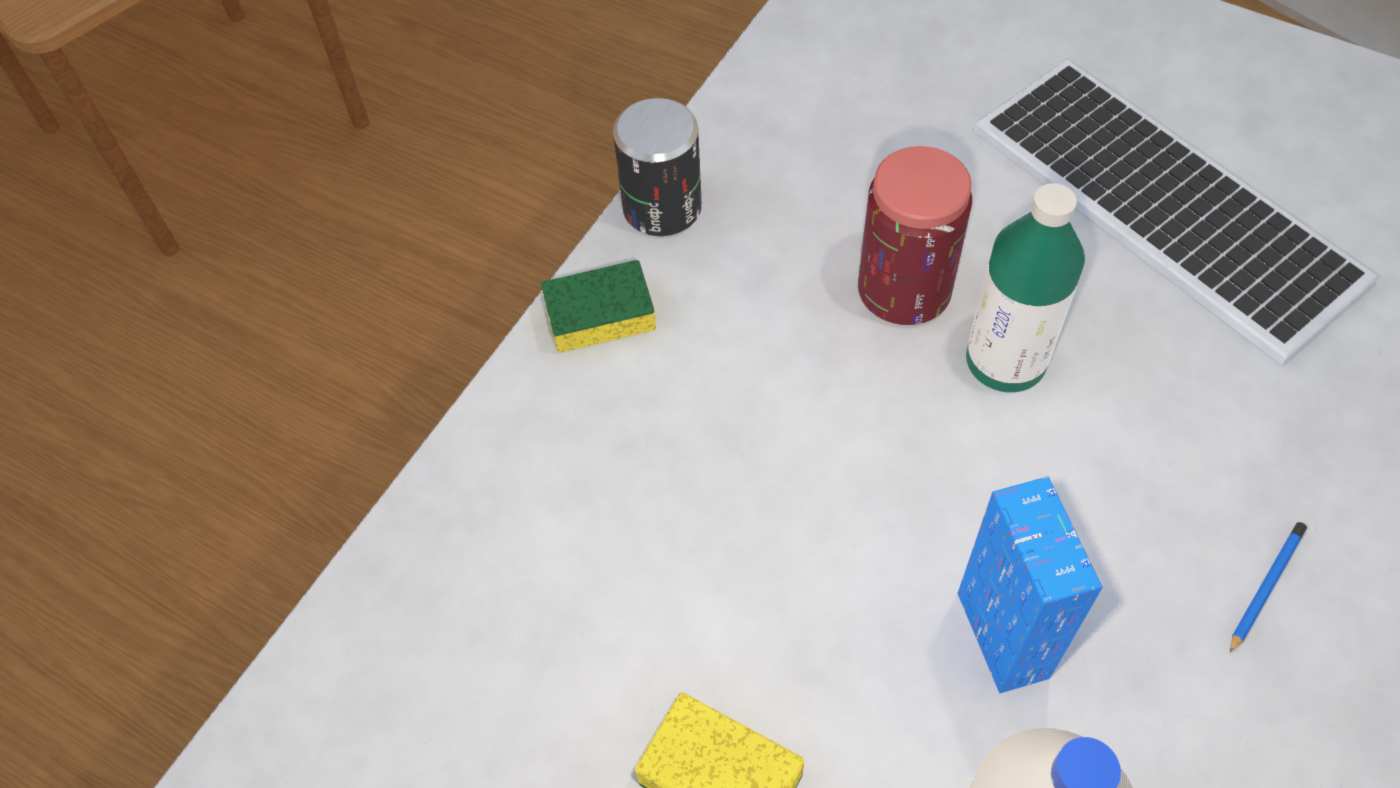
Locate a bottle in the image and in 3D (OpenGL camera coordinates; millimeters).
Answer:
(1026,294), at (247, 75, -981)

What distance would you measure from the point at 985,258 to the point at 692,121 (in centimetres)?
29.2

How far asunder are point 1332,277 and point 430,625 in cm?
81.8

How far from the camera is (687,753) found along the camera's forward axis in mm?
905

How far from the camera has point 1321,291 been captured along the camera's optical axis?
1120 millimetres

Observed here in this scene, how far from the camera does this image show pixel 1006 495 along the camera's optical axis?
33.61 inches

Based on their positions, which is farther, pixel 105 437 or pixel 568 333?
pixel 105 437

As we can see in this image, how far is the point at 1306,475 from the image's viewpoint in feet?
3.43

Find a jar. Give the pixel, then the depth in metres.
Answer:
(914, 234), 1.025 metres

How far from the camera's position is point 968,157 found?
123.5 centimetres

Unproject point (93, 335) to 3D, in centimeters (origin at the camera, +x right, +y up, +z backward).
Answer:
(-93.4, 9.0, -199.4)

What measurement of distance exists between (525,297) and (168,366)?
54.6 centimetres

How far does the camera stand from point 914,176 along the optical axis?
1.03 m

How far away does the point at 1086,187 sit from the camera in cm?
118.9

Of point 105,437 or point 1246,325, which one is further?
point 105,437

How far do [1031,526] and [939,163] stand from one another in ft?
1.10

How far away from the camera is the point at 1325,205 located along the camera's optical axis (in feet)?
3.91

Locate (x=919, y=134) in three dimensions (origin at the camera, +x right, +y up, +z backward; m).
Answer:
(0.212, 0.251, -1.253)

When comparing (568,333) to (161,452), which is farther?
(161,452)
